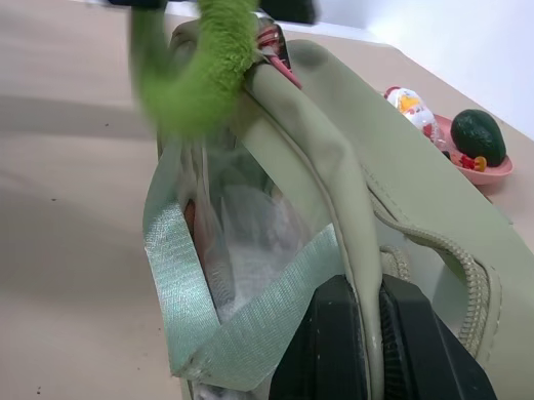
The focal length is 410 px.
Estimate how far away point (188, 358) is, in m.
0.134
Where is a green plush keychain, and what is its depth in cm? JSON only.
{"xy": [186, 102], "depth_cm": 13.1}
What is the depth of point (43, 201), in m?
0.290
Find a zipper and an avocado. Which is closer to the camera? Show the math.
Zipper: at (469, 335), depth ≈ 9.2 cm
Avocado: at (477, 135), depth ≈ 53.5 cm
Depths: 9.2 < 53.5
Closer: zipper
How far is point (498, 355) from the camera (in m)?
0.092
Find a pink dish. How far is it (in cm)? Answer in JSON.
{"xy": [493, 174], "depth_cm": 48.5}
